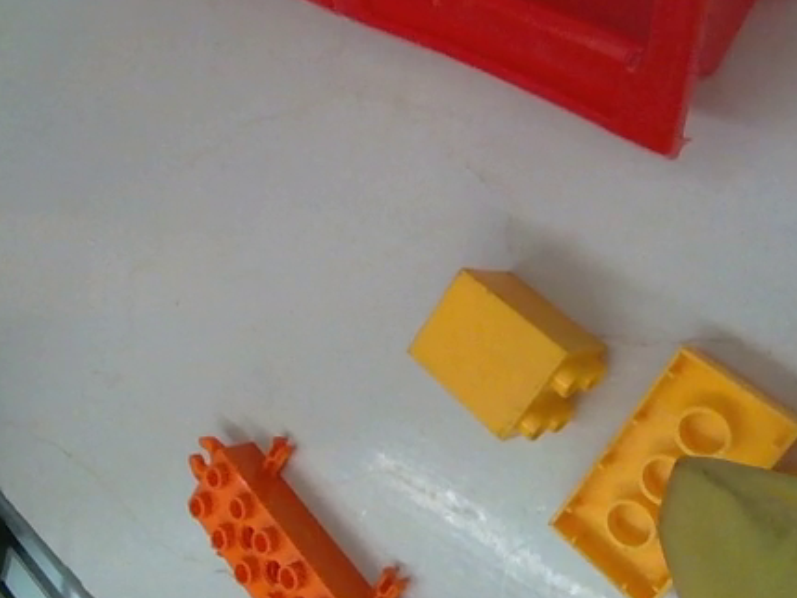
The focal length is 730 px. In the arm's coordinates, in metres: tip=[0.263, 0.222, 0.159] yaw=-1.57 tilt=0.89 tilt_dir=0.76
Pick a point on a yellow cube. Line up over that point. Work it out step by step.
Yellow cube: pixel (506, 350)
Going straight down, the gripper lands at: (628, 403)
Error right in the image ≈ -0.025 m
Error up in the image ≈ 0.015 m
Image right, in the arm's axes = (cos(yaw), sin(yaw)) = (cos(-1.57), sin(-1.57)) = (0.001, -1.000)
Image up, in the arm's axes = (-sin(yaw), cos(yaw)) = (1.000, 0.001)
Move = error right × image right + error up × image up = -0.025 × (0.001, -1.000) + 0.015 × (1.000, 0.001) = (0.015, 0.025) m
Goal = tip + move = (0.263, 0.222) + (0.015, 0.025) = (0.278, 0.247) m
Length of the move = √(0.015² + 0.025²) = 0.029 m
Lined up already (within 0.02 m)? 0.029 ≥ 0.02, so no
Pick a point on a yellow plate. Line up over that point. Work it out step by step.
Yellow plate: pixel (660, 433)
Going straight down, the gripper lands at: (628, 403)
Error right in the image ≈ 0.008 m
Error up in the image ≈ -0.007 m
Image right, in the arm's axes = (cos(yaw), sin(yaw)) = (cos(-1.57), sin(-1.57)) = (0.001, -1.000)
Image up, in the arm's axes = (-sin(yaw), cos(yaw)) = (1.000, 0.001)
Move = error right × image right + error up × image up = 0.008 × (0.001, -1.000) + (-0.007) × (1.000, 0.001) = (-0.007, -0.008) m
Goal = tip + move = (0.263, 0.222) + (-0.007, -0.008) = (0.256, 0.214) m
Length of the move = √((-0.007)² + (-0.008)²) = 0.011 m
Lined up already (within 0.02 m)? 0.011 < 0.02, so yes
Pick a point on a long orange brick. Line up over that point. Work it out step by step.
Long orange brick: pixel (300, 572)
Going straight down, the gripper lands at: (628, 403)
Error right in the image ≈ -0.109 m
Error up in the image ≈ -0.065 m
Image right, in the arm's axes = (cos(yaw), sin(yaw)) = (cos(-1.57), sin(-1.57)) = (0.001, -1.000)
Image up, in the arm's axes = (-sin(yaw), cos(yaw)) = (1.000, 0.001)
Move = error right × image right + error up × image up = -0.109 × (0.001, -1.000) + (-0.065) × (1.000, 0.001) = (-0.065, 0.109) m
Goal = tip + move = (0.263, 0.222) + (-0.065, 0.109) = (0.198, 0.331) m
Length of the move = √((-0.065)² + 0.109²) = 0.127 m
Lined up already (within 0.02 m)? 0.127 ≥ 0.02, so no
